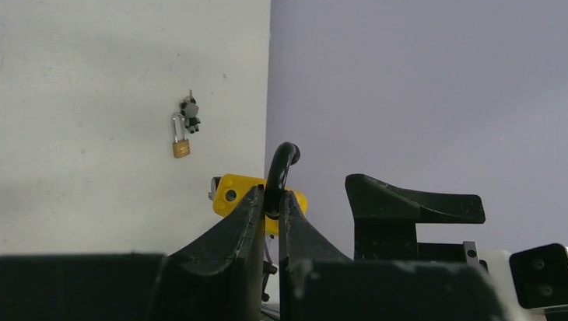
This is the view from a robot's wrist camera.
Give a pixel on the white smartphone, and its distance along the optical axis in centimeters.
I don't see the white smartphone anywhere in the frame.
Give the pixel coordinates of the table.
(73,82)
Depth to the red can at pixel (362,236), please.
I can't see the red can here.
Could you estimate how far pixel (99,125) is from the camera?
About 43.1 cm.
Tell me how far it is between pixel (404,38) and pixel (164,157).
About 56.7 cm.
